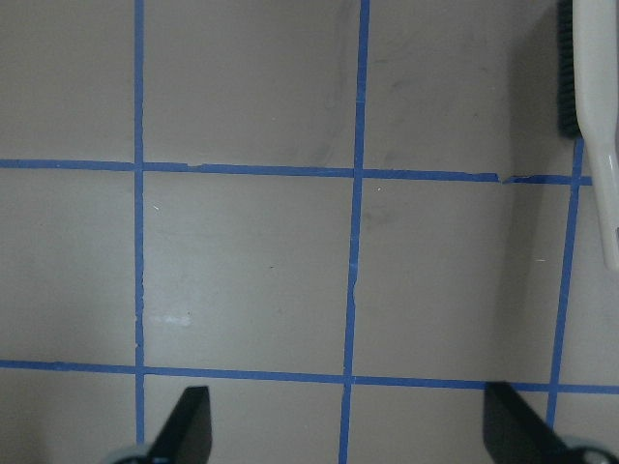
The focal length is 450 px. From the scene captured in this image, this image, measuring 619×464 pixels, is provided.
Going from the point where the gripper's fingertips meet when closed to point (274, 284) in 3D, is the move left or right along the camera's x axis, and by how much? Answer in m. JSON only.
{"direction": "left", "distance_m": 0.058}

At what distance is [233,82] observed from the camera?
486 millimetres

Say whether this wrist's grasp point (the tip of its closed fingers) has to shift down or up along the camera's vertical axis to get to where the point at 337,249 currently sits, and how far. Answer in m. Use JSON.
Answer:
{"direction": "up", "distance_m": 0.036}

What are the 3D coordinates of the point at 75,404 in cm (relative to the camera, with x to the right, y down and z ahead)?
(-28.8, 21.2, 53.6)

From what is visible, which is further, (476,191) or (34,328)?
(34,328)

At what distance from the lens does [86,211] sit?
50.7 cm

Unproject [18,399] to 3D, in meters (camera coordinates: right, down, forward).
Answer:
(-0.359, 0.207, 0.538)

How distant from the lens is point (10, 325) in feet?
1.726

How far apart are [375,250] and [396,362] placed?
134mm

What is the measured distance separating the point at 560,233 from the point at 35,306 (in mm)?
608

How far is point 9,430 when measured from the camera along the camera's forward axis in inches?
21.38

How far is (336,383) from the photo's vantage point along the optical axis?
0.523 metres

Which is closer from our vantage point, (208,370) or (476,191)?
(476,191)

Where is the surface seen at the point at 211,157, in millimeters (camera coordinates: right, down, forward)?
(-115, -80, 496)

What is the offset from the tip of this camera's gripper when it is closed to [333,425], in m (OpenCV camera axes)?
(0.010, 0.173, 0.370)

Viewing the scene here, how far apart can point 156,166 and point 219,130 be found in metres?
0.081

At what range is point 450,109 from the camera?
0.484 m

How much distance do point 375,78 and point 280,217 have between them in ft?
0.603

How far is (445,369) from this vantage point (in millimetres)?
517

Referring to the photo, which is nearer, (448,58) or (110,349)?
(448,58)

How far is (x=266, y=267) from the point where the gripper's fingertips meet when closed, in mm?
356

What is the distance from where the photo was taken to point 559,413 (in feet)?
1.705

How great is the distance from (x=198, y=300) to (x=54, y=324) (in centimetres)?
17.5

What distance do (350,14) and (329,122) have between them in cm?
11.5

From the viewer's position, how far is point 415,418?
0.525m
